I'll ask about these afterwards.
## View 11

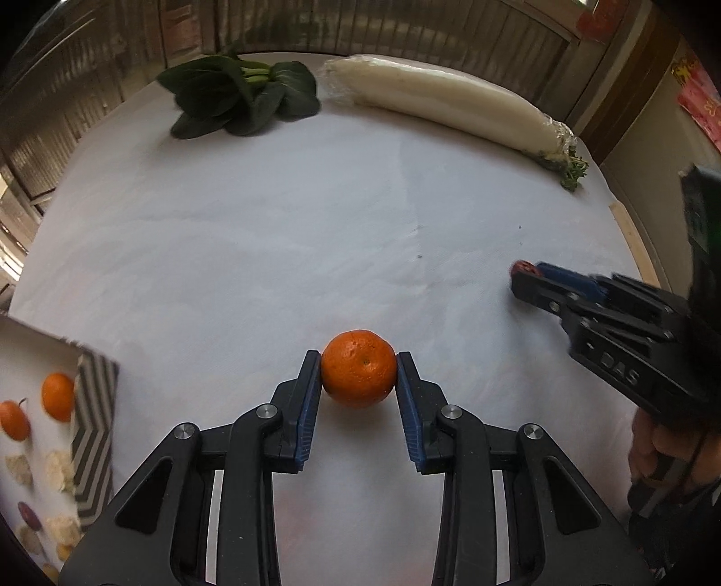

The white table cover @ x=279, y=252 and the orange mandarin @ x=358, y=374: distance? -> about 3.7 inches
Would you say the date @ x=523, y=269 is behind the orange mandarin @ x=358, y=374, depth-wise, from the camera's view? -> yes
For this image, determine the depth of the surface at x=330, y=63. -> about 8.2 inches
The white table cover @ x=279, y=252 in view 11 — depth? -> about 6.4 inches
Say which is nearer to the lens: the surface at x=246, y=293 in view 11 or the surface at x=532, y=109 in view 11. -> the surface at x=246, y=293 in view 11
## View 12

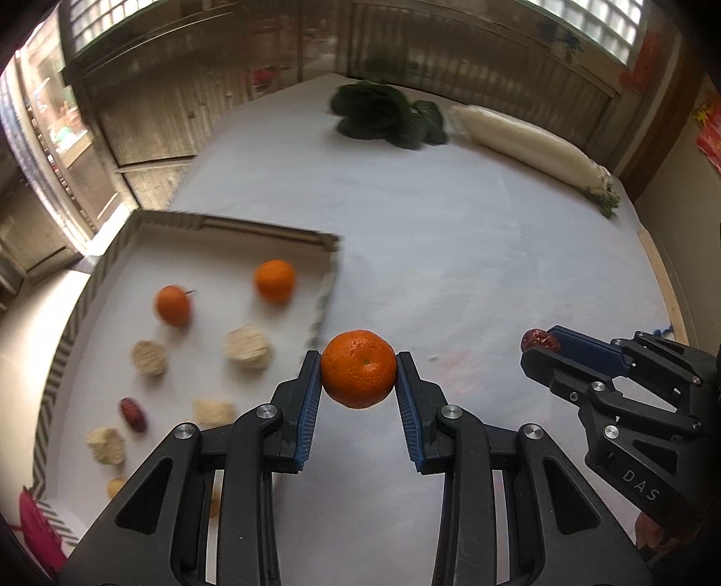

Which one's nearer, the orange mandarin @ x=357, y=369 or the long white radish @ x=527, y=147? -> the orange mandarin
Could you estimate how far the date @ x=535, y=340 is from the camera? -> about 5.0 inches
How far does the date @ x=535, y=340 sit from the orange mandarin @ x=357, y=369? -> about 3.9 inches
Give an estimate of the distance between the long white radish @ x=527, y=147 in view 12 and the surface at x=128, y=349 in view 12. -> about 21.4 inches
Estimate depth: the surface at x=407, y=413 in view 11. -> about 3.5 inches
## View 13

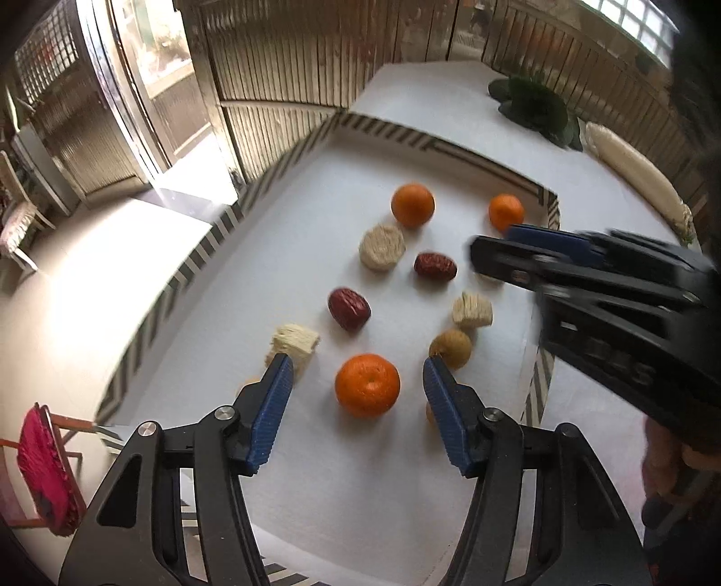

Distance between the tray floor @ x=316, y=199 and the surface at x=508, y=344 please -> about 7.1 inches
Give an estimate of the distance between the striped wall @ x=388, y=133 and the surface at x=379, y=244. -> about 5.1 inches
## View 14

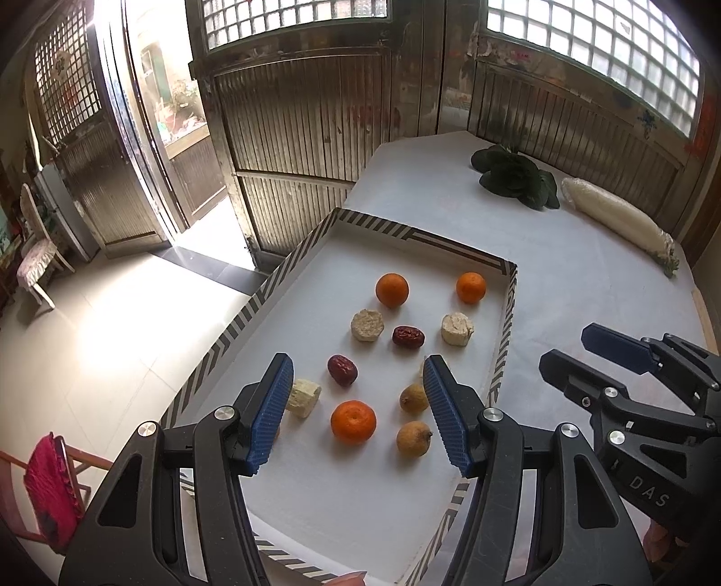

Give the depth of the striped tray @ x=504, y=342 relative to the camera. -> about 8.6 inches
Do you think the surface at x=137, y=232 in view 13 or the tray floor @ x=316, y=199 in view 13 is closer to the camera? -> the tray floor @ x=316, y=199 in view 13
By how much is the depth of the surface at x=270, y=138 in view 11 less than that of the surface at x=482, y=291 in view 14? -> 2.0 inches
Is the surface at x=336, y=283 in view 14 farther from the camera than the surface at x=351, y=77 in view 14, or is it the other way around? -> the surface at x=351, y=77 in view 14
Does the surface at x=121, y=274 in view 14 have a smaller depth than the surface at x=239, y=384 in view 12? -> no
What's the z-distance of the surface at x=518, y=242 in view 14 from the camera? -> about 13.2 inches
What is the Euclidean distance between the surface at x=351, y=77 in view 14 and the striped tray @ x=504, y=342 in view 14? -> about 27.3 inches
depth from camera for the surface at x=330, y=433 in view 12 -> about 6.4 inches
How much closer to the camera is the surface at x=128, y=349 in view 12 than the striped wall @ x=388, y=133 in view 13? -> 2.1 inches
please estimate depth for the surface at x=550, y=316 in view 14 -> about 10.3 inches
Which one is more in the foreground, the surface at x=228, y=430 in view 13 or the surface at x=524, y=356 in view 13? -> the surface at x=228, y=430 in view 13
